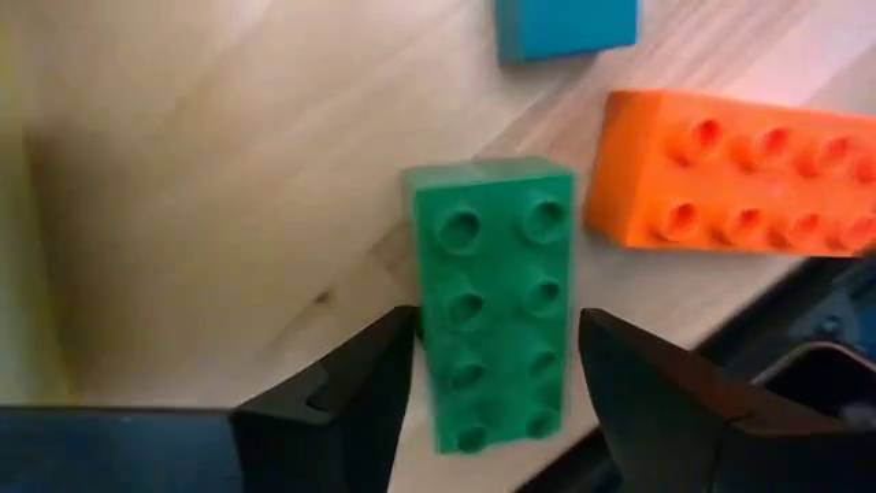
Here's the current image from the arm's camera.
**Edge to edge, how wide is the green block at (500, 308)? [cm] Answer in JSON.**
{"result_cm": 3.2}

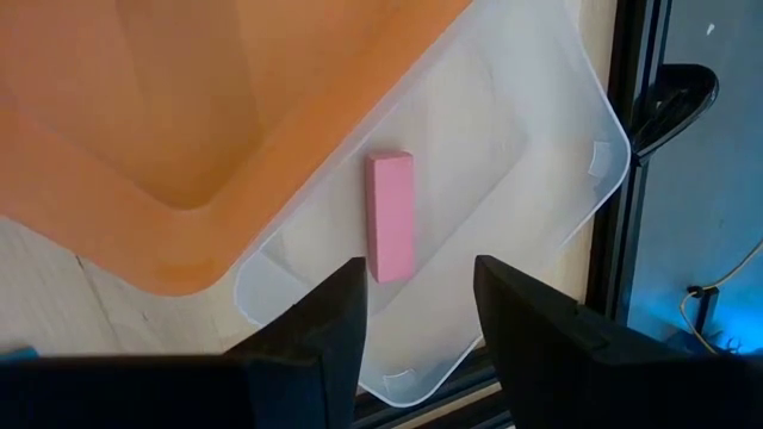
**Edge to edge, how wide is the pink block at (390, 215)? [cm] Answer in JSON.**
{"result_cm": 2.7}

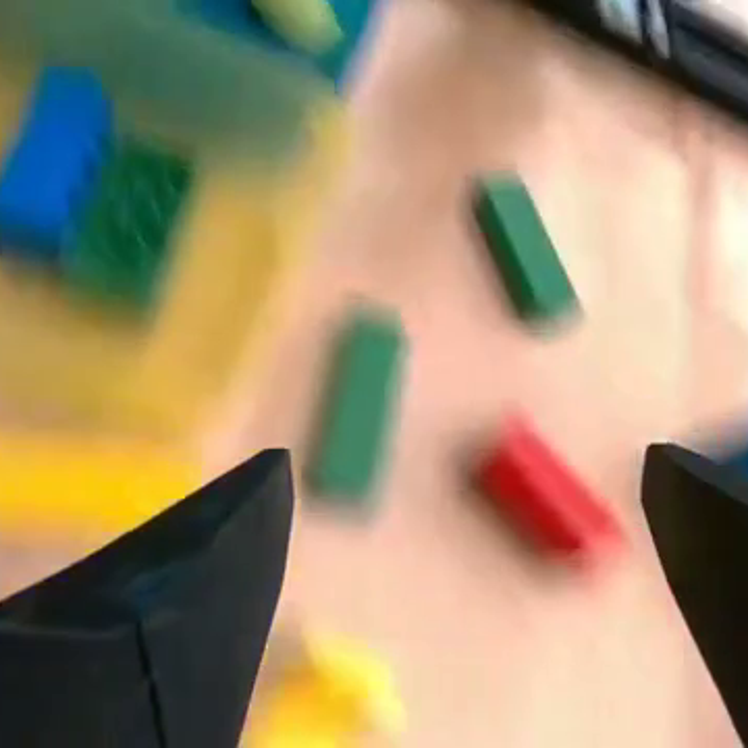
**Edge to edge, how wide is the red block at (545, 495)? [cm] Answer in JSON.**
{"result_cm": 2.8}

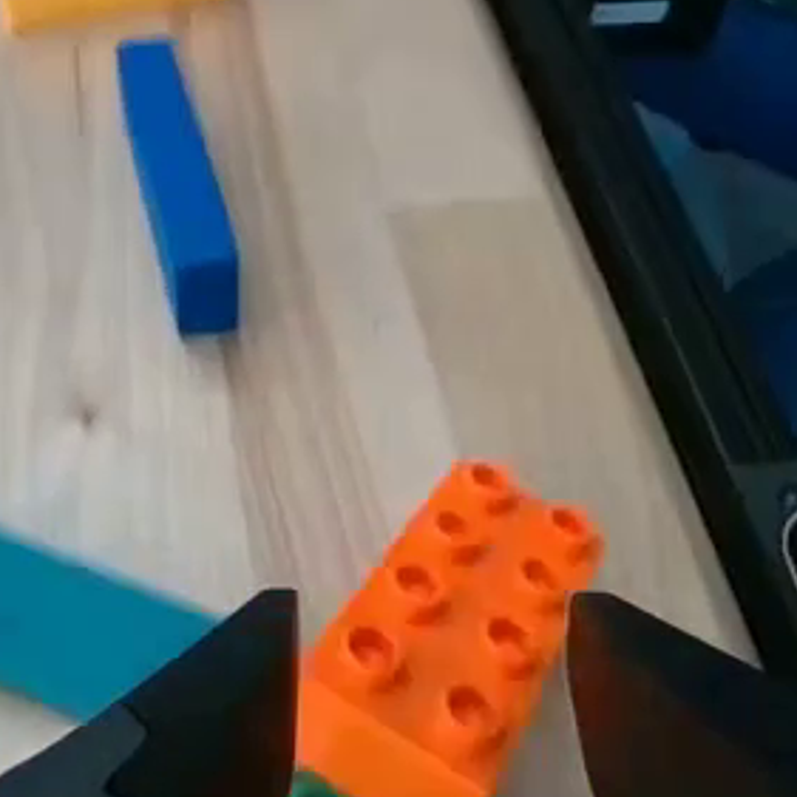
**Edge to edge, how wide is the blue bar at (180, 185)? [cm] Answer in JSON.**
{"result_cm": 1.6}

